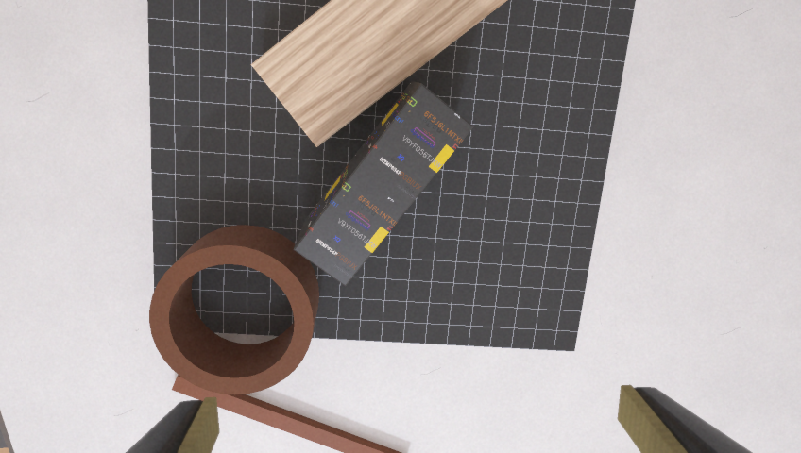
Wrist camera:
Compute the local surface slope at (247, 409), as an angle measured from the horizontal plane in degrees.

0 deg.

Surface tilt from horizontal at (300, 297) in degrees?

1 deg.

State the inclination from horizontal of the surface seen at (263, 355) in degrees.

90 deg.

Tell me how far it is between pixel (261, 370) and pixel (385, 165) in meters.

0.159 m.

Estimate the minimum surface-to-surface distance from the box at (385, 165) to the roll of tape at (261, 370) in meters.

0.018 m.

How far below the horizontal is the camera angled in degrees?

75 deg.

